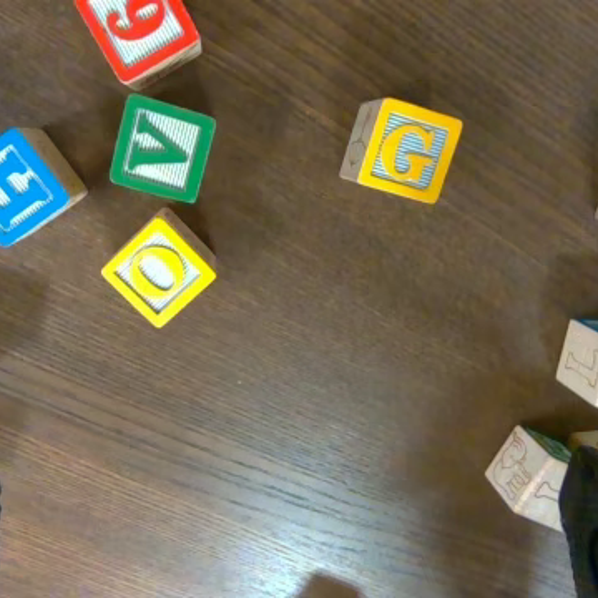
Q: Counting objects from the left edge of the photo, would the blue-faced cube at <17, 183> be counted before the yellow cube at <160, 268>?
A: yes
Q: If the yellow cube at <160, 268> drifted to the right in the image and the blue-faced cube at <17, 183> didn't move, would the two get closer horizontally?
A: no
